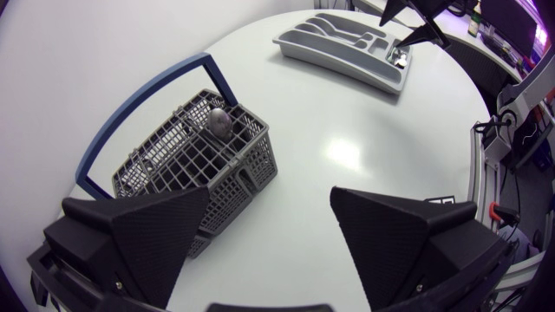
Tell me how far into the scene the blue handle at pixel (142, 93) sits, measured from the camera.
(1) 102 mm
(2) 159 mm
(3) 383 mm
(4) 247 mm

(2) 159 mm

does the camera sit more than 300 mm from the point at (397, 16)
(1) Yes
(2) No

(1) Yes

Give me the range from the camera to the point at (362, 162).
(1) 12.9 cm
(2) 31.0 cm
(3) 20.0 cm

(2) 31.0 cm

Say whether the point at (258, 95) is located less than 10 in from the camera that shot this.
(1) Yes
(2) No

(2) No

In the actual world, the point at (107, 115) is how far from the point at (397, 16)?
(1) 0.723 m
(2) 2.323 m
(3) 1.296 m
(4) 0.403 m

(3) 1.296 m

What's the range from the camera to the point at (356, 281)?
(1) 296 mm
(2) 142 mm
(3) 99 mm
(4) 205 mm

(4) 205 mm

